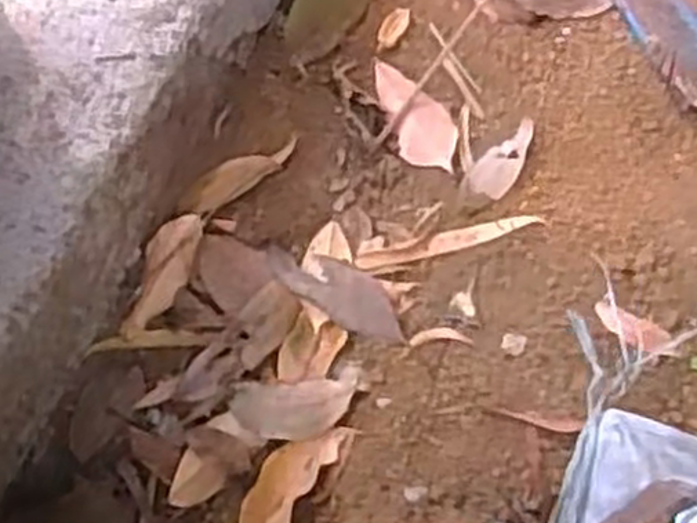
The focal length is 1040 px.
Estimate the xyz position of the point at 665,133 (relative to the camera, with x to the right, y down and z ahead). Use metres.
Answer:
(0.195, -0.080, 0.642)

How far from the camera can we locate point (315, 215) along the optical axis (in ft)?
2.12

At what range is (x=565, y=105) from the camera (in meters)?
0.65

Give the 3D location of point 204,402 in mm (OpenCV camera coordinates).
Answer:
(-82, 79, 597)

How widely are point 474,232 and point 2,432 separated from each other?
290 mm

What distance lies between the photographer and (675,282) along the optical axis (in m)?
0.61

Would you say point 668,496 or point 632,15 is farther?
point 632,15

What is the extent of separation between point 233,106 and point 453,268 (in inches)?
6.65

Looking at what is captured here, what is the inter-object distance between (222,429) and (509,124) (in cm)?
25.4

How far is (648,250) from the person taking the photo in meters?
0.62

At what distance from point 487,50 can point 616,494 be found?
29.6 cm

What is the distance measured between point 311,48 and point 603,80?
0.607 ft

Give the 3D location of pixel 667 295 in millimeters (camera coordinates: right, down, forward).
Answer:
(184, 19, 609)

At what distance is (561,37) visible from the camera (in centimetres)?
66.2

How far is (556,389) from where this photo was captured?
1.932 feet

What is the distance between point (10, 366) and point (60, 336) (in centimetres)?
4.4

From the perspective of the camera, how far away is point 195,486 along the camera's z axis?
1.912 feet

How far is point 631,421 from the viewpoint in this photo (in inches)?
20.76

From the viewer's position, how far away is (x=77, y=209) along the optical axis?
0.54m
